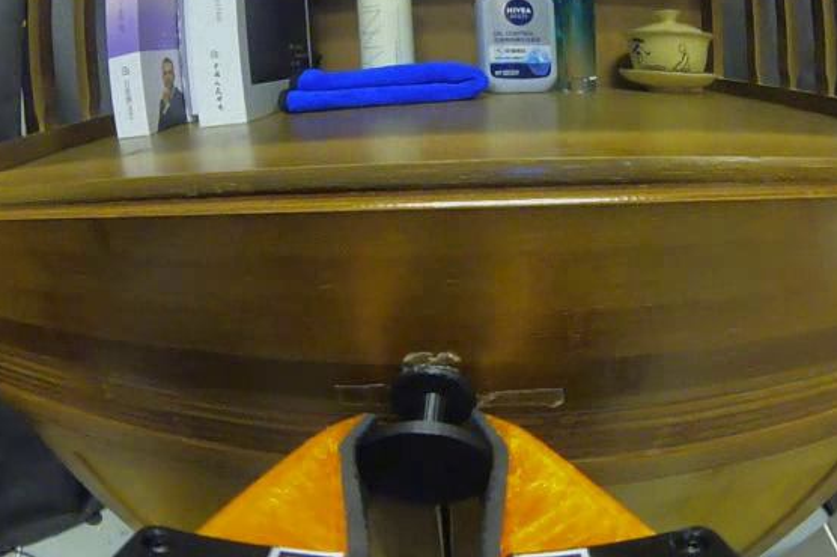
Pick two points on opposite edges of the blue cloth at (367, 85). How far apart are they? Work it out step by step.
Actual size ≈ 13.2 cm
Edges: (285, 92), (485, 77)
Size in the image = √((485 − 285)² + (92 − 77)²) = 201 px
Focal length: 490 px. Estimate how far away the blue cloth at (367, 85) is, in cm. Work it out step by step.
Depth = focal length × actual size ÷ size in the image = 490 × 13.2 ÷ 201 = 32.2 cm
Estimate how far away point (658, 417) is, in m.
0.165
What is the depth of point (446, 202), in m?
0.144
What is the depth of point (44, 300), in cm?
17.1
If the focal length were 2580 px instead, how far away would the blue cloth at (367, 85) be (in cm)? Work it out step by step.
Depth = focal length × actual size ÷ size in the image = 2580 × 13.2 ÷ 201 = 169.4 cm
